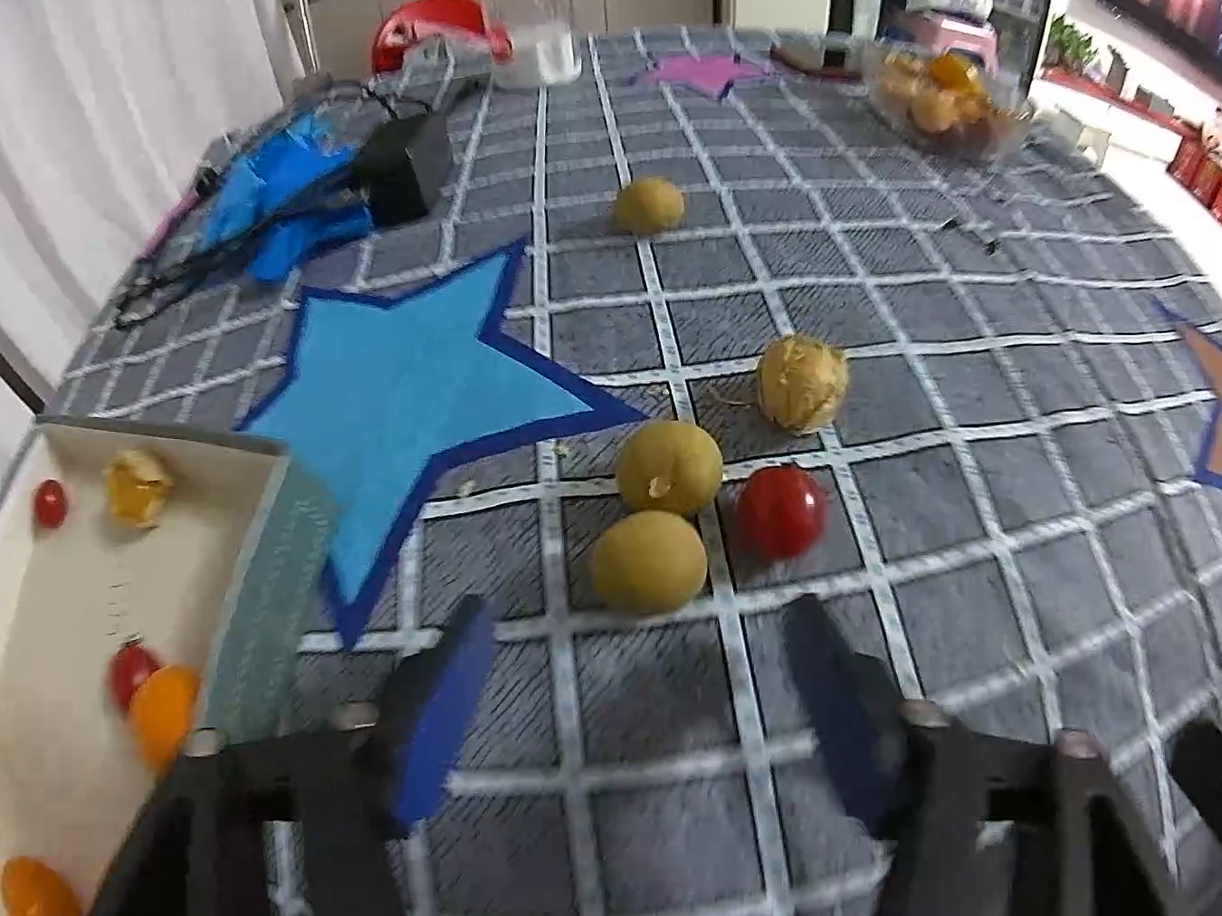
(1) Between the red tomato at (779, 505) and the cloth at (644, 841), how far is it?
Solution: 8.7 cm
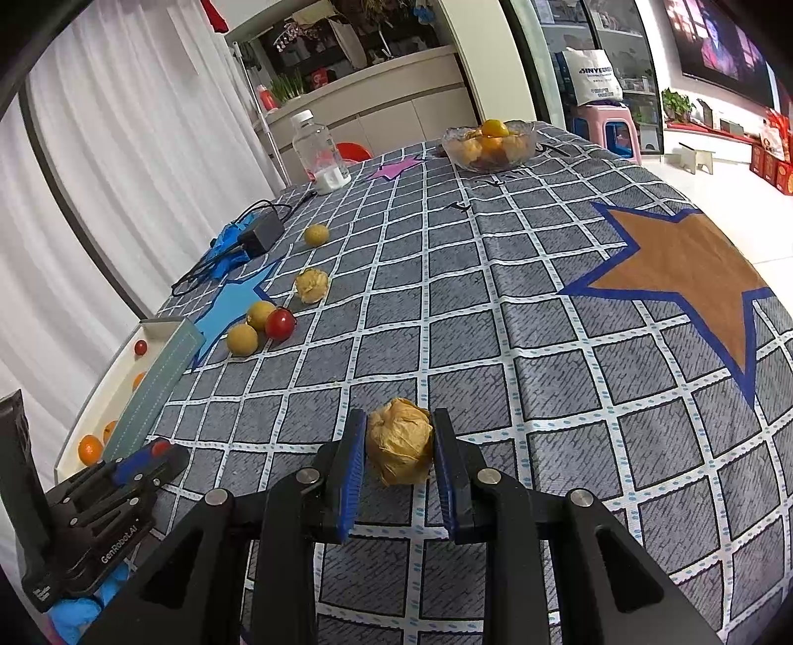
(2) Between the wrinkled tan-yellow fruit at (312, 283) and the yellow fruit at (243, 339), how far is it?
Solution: 7.0 cm
